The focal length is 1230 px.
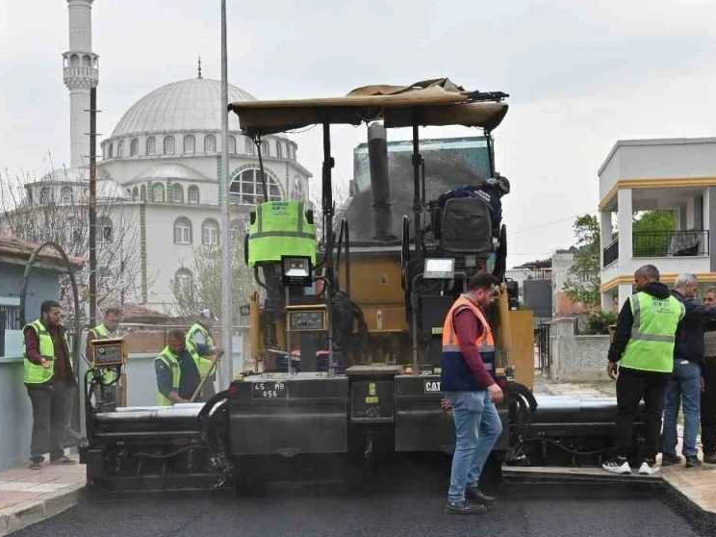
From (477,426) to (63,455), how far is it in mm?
5459

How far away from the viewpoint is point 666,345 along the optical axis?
969 cm

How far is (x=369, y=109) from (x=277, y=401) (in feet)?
7.75

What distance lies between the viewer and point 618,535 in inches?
301

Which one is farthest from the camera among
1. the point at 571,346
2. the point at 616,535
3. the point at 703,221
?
the point at 703,221

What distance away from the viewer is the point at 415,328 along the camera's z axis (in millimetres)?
9543

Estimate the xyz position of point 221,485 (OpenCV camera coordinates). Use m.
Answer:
(-1.08, 1.72, 9.66)

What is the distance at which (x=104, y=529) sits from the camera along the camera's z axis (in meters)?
8.32

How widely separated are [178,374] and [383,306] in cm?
444

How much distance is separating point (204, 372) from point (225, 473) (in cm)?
456

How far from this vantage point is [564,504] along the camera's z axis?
8.92 meters

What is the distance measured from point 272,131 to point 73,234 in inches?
1198

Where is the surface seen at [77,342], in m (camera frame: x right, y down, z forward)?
(-3.25, 0.85, 14.21)

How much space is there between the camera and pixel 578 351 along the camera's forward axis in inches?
1002

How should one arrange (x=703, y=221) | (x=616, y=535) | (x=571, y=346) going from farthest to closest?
1. (x=703, y=221)
2. (x=571, y=346)
3. (x=616, y=535)

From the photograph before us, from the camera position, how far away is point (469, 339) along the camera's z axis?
27.4ft

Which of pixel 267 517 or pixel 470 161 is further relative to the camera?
pixel 470 161

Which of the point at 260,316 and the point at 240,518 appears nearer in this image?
the point at 240,518

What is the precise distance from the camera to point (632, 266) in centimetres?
3477

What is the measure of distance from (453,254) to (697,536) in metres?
2.88

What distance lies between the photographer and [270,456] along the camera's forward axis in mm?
9127

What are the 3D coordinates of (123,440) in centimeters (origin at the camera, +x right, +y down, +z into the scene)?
(-186, 137, 973)

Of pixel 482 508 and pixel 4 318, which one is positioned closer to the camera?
pixel 482 508
